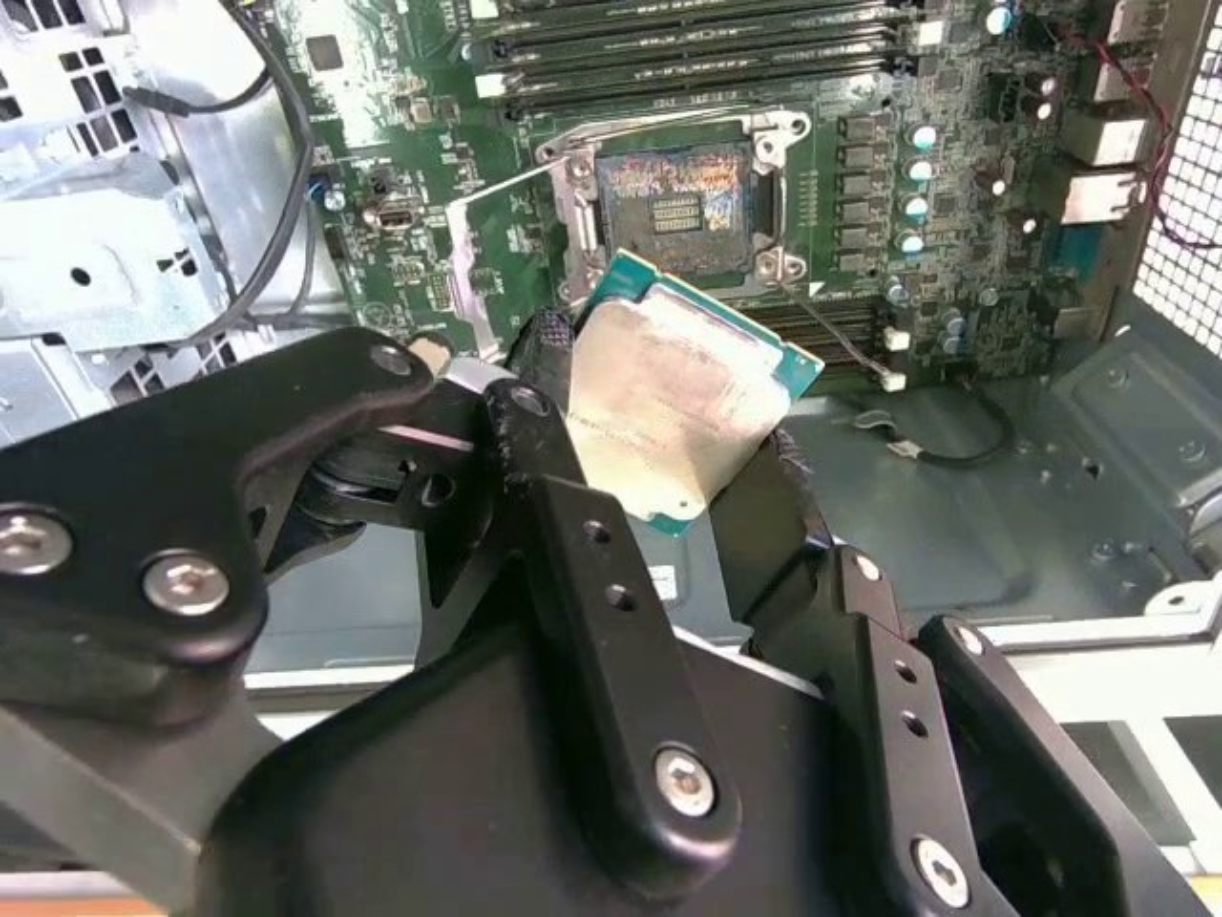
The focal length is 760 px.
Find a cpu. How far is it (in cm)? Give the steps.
Position in the image: (652, 375)
Opposite edges: (571, 348), (753, 453)
Span in pixels = √((753 - 571)² + (453 - 348)²) = 210 px
Actual span ≈ 4.1 cm
Distance from the camera = focal length · actual span / span in pixels = 760 · 4.1 / 210 = 14.8 cm
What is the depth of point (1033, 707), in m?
0.10
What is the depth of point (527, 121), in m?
0.28
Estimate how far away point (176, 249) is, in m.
0.23
